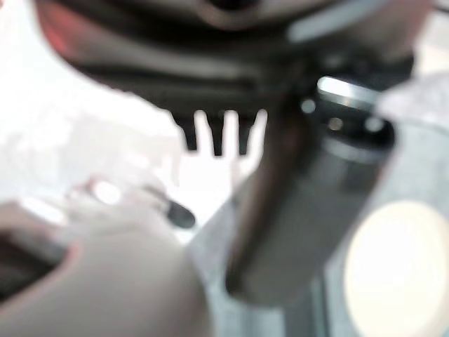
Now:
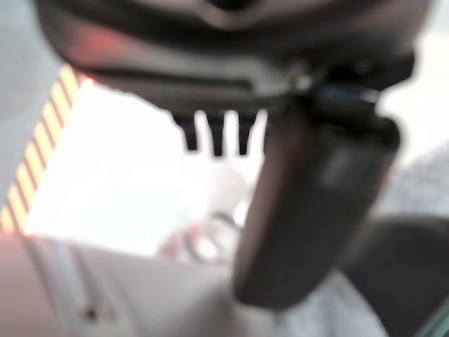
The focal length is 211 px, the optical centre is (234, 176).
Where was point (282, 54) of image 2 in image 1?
on the gripper
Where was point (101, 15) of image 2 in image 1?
on the gripper
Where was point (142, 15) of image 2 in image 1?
on the gripper
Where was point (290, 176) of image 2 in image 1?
on the gripper
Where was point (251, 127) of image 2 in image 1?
on the gripper
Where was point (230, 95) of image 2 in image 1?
on the gripper
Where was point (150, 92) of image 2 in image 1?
on the gripper
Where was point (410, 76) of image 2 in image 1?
on the gripper
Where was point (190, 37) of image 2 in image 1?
on the gripper
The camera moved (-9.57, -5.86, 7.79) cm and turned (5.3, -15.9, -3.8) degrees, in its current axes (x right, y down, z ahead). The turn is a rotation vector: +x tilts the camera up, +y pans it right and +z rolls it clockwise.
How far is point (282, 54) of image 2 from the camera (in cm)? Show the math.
Match in image 1: it moves with the camera, so can't triangulate
Depth by eye: about 4.5 cm
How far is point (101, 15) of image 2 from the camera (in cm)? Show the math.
Match in image 1: it moves with the camera, so can't triangulate
Depth by eye: about 4.0 cm
